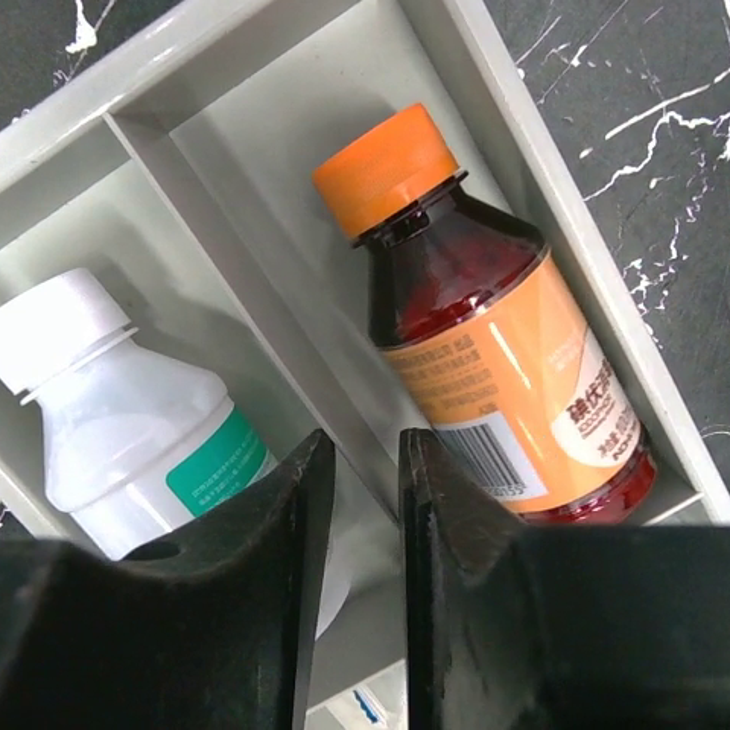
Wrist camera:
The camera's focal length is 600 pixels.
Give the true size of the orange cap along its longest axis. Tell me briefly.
It comes to about 0.026 m.
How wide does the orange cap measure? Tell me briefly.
It's about 0.015 m across.
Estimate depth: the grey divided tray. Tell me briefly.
It's about 0.133 m away.
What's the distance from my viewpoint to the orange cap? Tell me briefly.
Approximately 0.115 m.
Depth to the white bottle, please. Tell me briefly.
0.124 m.
